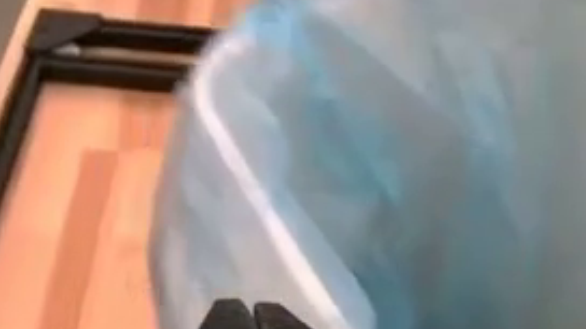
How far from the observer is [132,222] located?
52.5cm

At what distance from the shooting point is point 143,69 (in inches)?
24.35

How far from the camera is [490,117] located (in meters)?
0.302

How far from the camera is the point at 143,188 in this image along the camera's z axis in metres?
0.548

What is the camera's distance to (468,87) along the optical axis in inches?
11.48

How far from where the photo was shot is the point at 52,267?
1.597 ft

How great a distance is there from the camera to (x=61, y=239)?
1.653 feet

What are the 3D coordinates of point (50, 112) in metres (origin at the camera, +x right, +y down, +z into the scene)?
(-0.210, -0.045, 0.587)

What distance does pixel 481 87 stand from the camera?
29.4 cm

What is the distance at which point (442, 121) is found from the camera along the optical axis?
293mm

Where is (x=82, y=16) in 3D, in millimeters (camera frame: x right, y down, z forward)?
(-197, -139, 642)

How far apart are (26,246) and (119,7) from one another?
0.927ft

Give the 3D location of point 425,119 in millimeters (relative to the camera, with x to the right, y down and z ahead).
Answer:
(51, -17, 288)
